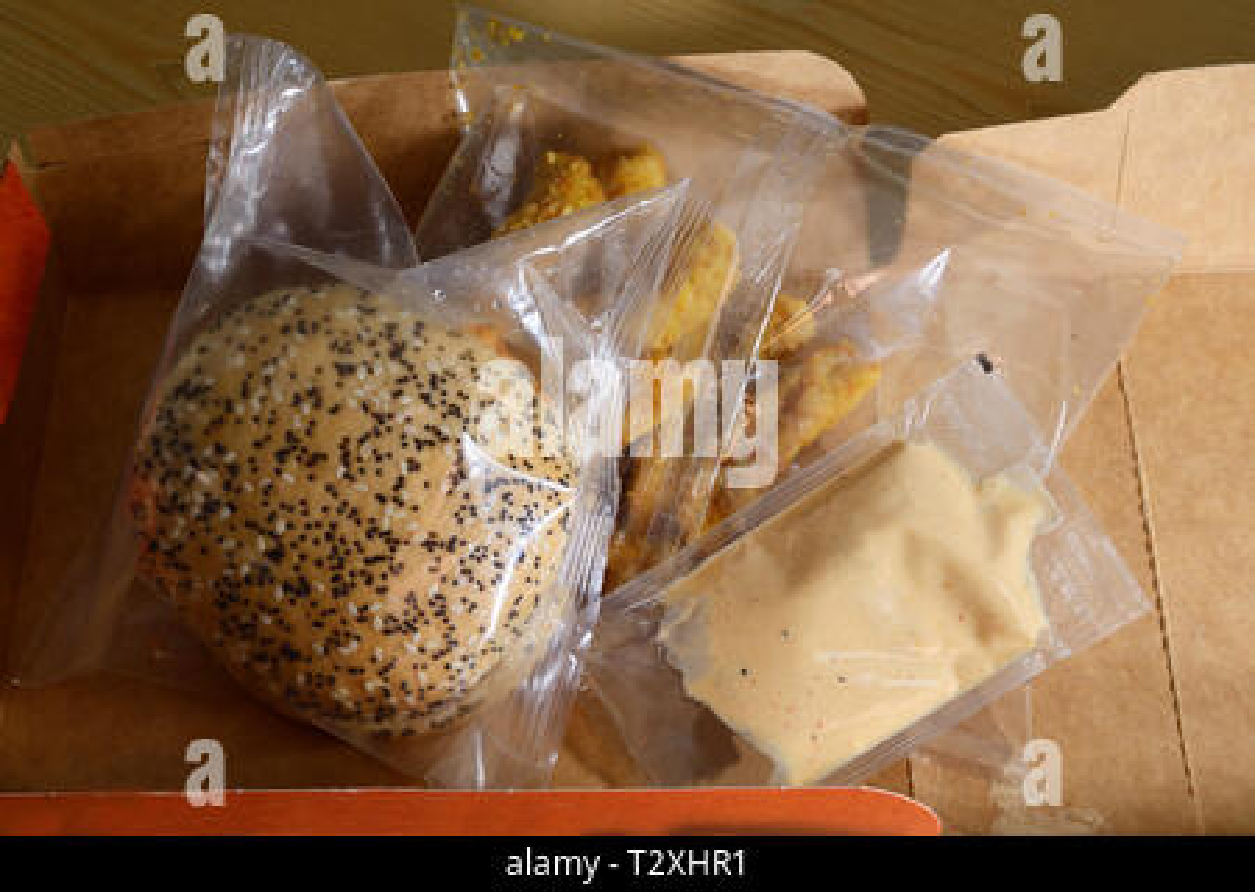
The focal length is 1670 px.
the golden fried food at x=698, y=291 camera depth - 0.41 m
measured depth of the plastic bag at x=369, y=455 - 0.36 m
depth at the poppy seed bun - 0.35 m
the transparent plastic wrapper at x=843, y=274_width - 0.13 m
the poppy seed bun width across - 0.10 m
